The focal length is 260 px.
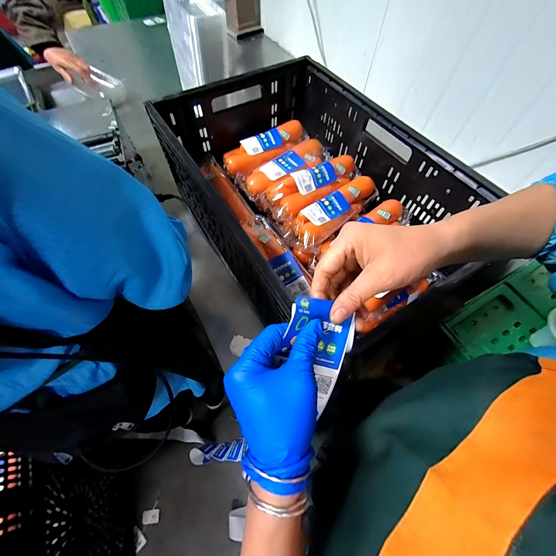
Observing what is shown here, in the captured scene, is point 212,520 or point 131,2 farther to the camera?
point 131,2

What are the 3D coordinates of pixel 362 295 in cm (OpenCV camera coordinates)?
(7.1, 1.5, 21.7)

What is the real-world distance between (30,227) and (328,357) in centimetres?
26.0

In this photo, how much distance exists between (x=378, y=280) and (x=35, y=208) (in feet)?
0.891

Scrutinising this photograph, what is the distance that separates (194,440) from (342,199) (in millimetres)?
1123

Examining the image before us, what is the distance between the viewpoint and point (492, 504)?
0.141 m

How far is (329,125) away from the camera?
2.109 ft

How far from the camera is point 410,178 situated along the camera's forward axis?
52.1 cm

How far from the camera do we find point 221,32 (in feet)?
2.092

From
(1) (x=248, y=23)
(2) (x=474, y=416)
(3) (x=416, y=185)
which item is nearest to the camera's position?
(2) (x=474, y=416)

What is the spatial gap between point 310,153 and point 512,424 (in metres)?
0.615

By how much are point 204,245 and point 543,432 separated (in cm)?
64.9

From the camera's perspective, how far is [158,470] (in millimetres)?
1000

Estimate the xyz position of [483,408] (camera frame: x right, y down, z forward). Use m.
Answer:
(0.151, 0.096, 0.192)

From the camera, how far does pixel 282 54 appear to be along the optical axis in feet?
3.780

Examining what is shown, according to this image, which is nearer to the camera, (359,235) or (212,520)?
(359,235)

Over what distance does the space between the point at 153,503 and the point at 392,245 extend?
1327 mm

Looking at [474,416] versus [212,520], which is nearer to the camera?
[474,416]

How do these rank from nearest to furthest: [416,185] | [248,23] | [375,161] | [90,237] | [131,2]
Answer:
[90,237], [416,185], [375,161], [248,23], [131,2]

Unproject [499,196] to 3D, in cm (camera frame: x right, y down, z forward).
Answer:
(34.6, -12.8, 40.6)

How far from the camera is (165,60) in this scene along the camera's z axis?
1.115m

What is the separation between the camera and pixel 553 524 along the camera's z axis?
124 mm

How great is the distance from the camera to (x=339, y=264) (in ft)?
0.747
